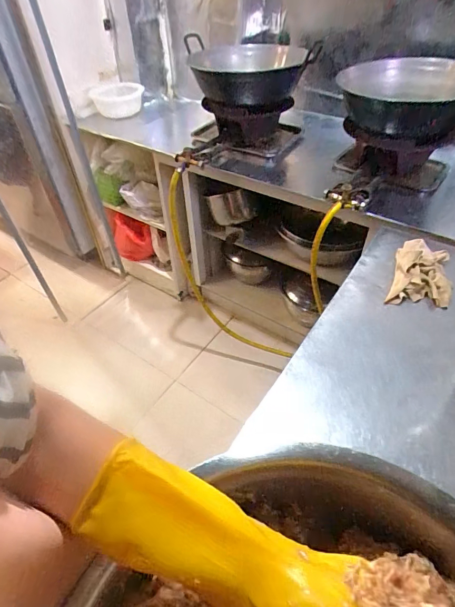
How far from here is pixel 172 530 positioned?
256mm

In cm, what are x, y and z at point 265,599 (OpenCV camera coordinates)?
(2.4, 18.8, 23.3)

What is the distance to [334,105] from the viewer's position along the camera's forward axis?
4.860ft

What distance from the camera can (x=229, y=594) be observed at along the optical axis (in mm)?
239

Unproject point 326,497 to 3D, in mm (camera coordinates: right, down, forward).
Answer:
(103, 202, 385)

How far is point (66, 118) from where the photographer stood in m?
1.32

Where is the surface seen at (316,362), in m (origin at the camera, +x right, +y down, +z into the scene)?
(0.153, 0.102, 0.631)

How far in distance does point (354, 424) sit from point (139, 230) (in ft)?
4.37

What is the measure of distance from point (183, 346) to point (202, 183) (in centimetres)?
73.0

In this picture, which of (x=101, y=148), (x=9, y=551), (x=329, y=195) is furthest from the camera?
(x=101, y=148)

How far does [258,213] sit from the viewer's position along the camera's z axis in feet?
4.19

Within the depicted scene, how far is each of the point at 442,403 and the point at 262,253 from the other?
98.6cm

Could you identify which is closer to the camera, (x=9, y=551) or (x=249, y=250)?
(x=9, y=551)

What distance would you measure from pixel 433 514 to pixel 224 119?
3.953 feet

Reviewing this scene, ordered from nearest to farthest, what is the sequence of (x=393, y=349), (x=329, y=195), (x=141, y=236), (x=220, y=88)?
(x=393, y=349) → (x=329, y=195) → (x=220, y=88) → (x=141, y=236)

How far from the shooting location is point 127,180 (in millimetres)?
1458

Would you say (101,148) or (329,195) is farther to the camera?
(101,148)

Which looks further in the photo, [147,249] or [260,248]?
[147,249]

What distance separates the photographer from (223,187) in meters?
1.23

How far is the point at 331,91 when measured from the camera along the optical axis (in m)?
1.40

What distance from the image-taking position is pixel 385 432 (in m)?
0.55

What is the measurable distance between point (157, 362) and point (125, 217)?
0.65 m

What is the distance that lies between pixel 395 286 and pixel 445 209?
54.1 cm
